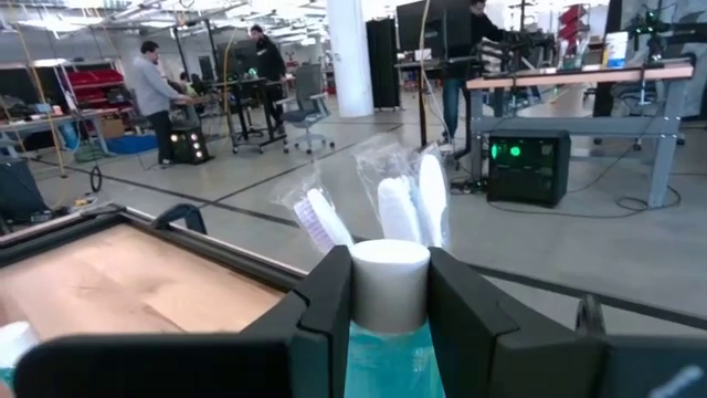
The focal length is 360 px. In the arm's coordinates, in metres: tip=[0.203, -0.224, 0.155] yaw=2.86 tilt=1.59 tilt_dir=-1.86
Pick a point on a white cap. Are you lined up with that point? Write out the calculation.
White cap: at (18, 336)
Going straight down, the gripper lands at: (388, 260)
Error right in the image ≈ -0.246 m
Error up in the image ≈ 0.097 m (measured in the arm's xy plane; from this camera angle, the point appears below the landing spot)
Image right, in the arm's axes = (cos(yaw), sin(yaw)) = (cos(2.86), sin(2.86)) = (-0.961, 0.278)
Image up, in the arm's axes = (-sin(yaw), cos(yaw)) = (-0.278, -0.961)
Move = error right × image right + error up × image up = -0.246 × (-0.961, 0.278) + 0.097 × (-0.278, -0.961) = (0.209, -0.162) m
New position = tip + move = (0.203, -0.224) + (0.209, -0.162) = (0.412, -0.386) m
Distance to move = √(0.209² + (-0.162)²) = 0.264 m
Lined up (within 0.02 m)? 0.264 ≥ 0.02, so no
